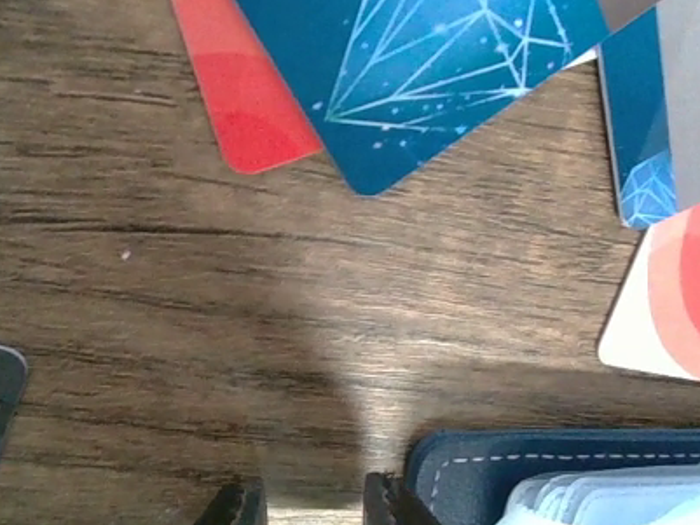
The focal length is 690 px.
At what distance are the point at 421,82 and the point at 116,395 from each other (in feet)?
0.174

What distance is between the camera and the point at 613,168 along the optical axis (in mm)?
96

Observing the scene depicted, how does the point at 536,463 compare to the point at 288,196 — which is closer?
the point at 288,196

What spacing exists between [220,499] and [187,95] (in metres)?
0.048

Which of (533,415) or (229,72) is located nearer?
(229,72)

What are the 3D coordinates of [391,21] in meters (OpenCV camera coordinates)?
(0.005, -0.027, 0.078)

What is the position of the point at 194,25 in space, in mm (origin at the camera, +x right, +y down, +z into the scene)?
(-17, -25, 73)

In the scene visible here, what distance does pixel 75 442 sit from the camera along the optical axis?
8.4cm

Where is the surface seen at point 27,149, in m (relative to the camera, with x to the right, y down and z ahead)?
(-0.035, -0.012, 0.071)

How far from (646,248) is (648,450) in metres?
0.033

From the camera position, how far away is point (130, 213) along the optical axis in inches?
3.03

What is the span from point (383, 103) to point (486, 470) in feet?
0.183

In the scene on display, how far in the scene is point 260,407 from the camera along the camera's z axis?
0.090 m

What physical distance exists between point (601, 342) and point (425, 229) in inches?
1.41

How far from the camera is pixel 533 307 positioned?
9.9cm

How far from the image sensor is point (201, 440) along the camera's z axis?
3.51 inches

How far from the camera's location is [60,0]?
68 mm

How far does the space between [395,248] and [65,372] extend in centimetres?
4.4

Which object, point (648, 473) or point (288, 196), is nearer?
point (288, 196)

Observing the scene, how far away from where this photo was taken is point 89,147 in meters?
0.073

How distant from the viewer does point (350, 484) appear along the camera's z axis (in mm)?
99
